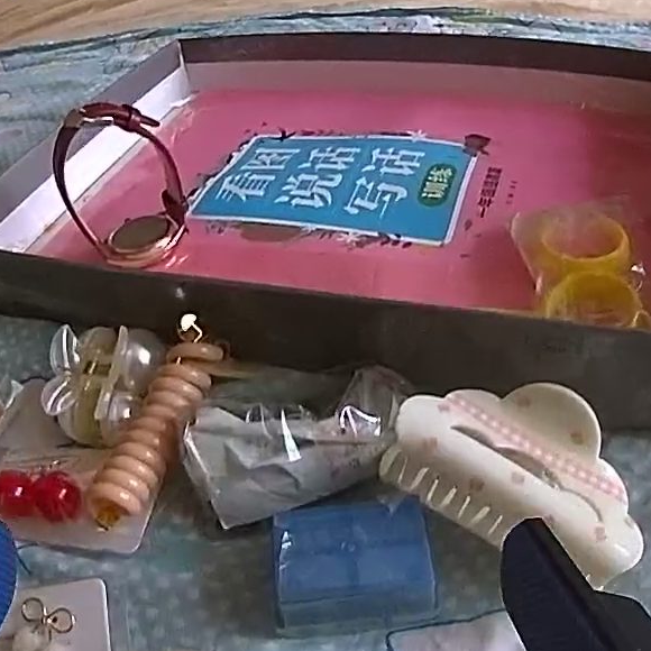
Query: With the gripper opened to 2 inches, will the small blue box at 354,567 fit between the fingers?
Result: yes
